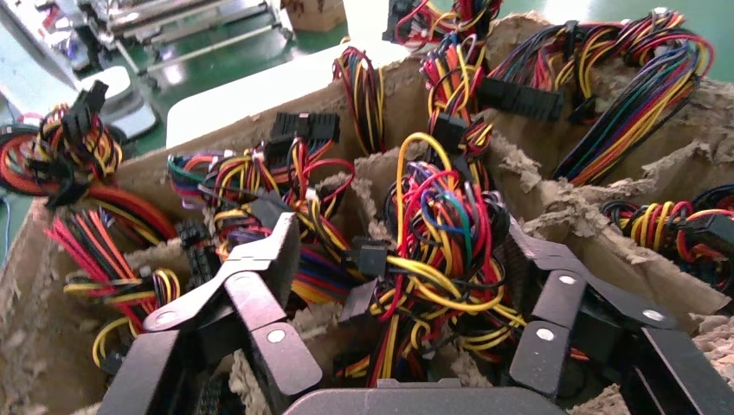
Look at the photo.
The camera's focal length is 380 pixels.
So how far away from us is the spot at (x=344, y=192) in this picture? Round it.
In camera coordinates, the spot at (x=344, y=192) has a depth of 23 centimetres.
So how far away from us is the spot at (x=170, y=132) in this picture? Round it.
In camera coordinates, the spot at (x=170, y=132) has a depth of 82 centimetres.
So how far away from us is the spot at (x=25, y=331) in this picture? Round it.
In camera coordinates, the spot at (x=25, y=331) has a depth of 20 centimetres.
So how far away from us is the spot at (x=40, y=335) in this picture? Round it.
In camera coordinates, the spot at (x=40, y=335) has a depth of 20 centimetres.
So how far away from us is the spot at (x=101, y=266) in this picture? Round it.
In camera coordinates, the spot at (x=101, y=266) has a depth of 19 centimetres.
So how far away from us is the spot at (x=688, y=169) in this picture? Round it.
In camera coordinates, the spot at (x=688, y=169) has a depth of 21 centimetres.
